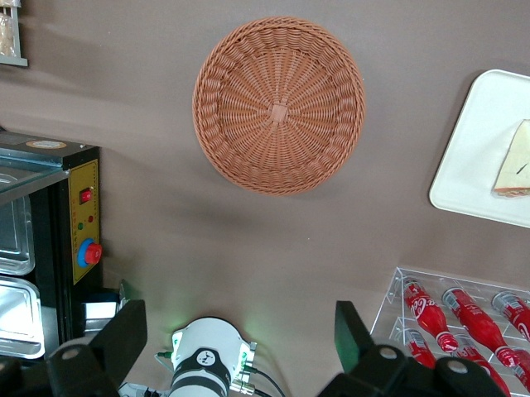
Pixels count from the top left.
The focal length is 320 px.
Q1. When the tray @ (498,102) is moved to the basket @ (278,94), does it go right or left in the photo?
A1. Left

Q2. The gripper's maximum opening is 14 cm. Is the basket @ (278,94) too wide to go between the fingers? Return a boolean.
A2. True

